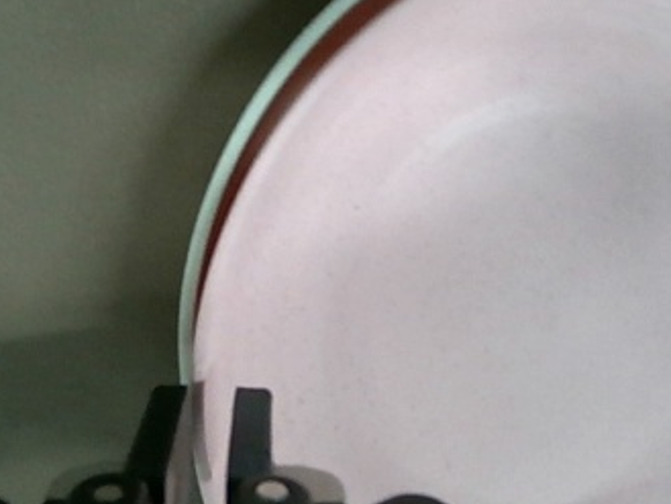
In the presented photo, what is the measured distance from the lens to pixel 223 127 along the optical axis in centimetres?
18.3

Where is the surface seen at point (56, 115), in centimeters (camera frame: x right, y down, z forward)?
(-6.2, -3.0, 16.9)

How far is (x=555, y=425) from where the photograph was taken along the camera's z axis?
8.66 inches

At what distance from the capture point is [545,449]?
0.725 ft

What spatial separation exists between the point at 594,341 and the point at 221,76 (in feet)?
0.39

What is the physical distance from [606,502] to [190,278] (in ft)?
0.43

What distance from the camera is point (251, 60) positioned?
0.18 m

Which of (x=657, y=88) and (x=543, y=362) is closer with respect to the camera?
(x=657, y=88)

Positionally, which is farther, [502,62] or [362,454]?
[362,454]

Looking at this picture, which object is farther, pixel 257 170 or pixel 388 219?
pixel 388 219

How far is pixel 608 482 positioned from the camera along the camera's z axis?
0.23m

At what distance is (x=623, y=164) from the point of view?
0.660ft

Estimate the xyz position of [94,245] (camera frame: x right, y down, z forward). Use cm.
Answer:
(-5.7, -0.1, 18.3)

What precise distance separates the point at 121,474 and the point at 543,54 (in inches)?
4.92

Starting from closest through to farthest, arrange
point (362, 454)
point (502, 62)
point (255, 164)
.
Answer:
point (255, 164) → point (502, 62) → point (362, 454)

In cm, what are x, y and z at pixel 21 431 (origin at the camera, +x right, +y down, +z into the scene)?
(-7.8, 4.4, 19.3)

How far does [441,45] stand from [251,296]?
6.7 centimetres

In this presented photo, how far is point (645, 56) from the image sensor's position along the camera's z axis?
185 mm

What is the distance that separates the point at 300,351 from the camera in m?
0.18

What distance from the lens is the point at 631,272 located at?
21.3 cm

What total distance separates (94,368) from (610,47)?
144 mm

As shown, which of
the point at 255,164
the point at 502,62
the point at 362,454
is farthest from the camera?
the point at 362,454

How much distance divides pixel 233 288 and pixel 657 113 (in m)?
0.11
